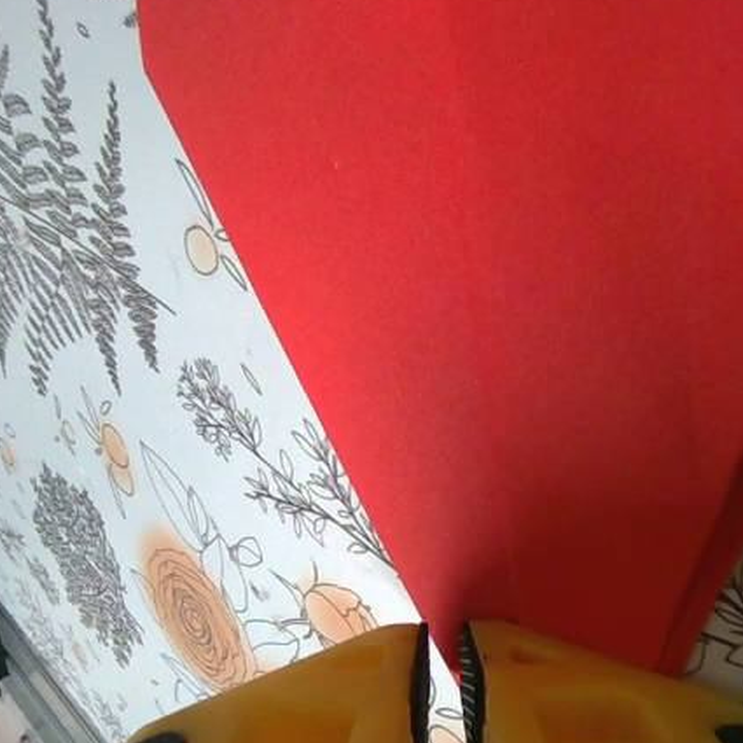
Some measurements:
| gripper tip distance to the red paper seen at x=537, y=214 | 60 mm |
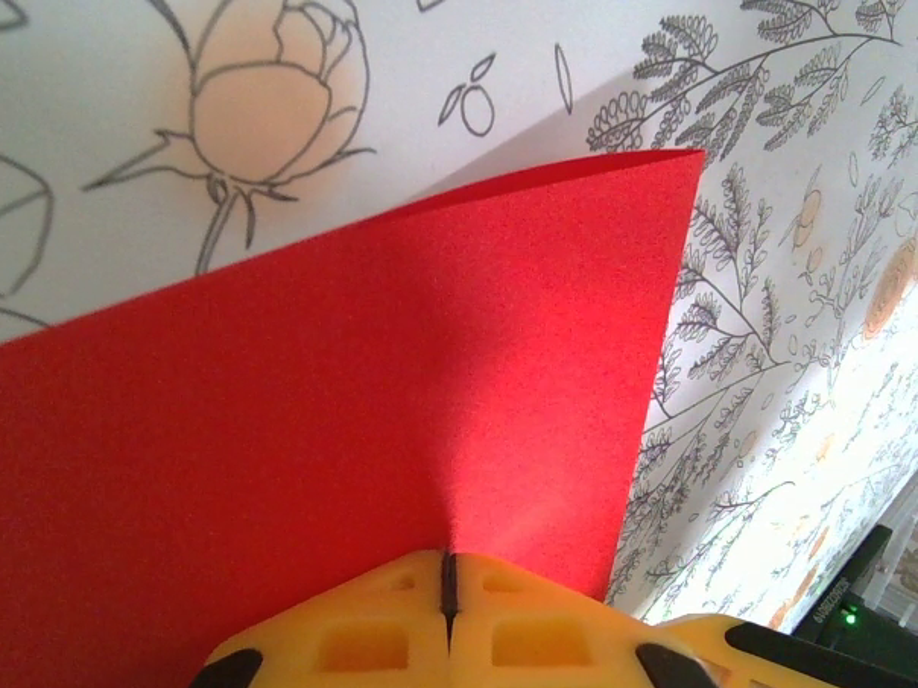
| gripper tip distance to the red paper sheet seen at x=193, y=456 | 50 mm |
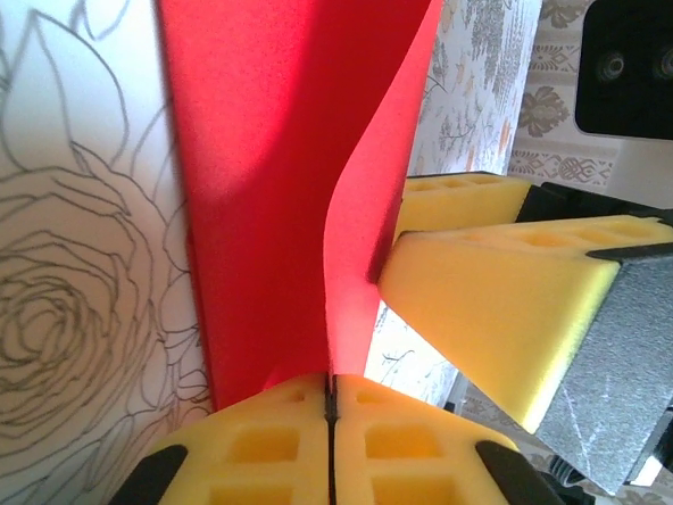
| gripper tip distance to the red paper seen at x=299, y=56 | 67 mm |
